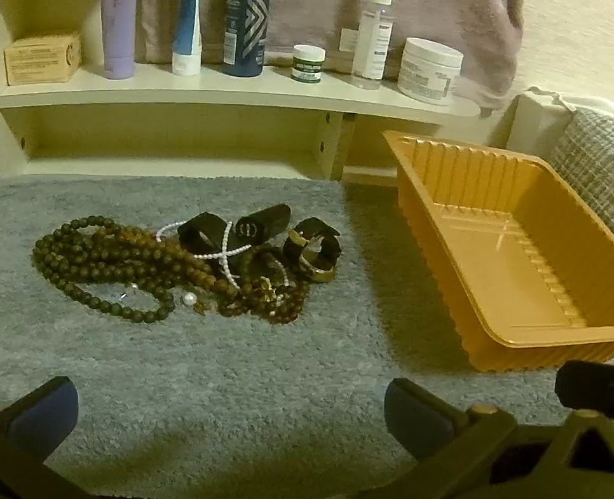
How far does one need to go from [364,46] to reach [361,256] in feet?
0.67

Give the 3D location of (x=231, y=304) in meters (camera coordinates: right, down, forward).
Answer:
(-0.051, 0.037, 0.316)

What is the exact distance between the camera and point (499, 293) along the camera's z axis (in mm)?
382

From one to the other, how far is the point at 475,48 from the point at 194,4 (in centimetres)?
31.0

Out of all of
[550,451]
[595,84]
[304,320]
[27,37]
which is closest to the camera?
[550,451]

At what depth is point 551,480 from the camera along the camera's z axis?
64 millimetres

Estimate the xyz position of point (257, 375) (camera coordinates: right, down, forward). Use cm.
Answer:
(-2.8, 7.5, 27.5)

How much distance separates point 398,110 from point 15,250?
1.170 ft

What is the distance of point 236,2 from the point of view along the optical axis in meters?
0.38

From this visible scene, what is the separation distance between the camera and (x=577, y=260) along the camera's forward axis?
1.318 feet

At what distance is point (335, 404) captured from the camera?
268 mm

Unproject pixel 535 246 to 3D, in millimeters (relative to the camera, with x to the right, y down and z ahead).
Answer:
(240, -4, 455)

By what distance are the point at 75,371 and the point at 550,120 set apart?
580 mm

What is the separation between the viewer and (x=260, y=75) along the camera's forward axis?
436 mm

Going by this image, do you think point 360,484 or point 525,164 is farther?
point 525,164

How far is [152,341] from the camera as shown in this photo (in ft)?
0.92

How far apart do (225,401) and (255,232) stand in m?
0.13

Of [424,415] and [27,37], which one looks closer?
[424,415]

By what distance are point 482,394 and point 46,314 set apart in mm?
294

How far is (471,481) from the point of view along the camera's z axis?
0.230ft

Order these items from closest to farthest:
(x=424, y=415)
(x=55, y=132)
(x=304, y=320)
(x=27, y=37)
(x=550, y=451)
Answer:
(x=550, y=451) → (x=424, y=415) → (x=304, y=320) → (x=27, y=37) → (x=55, y=132)

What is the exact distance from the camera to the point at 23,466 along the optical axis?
0.202 ft

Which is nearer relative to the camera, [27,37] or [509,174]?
[27,37]
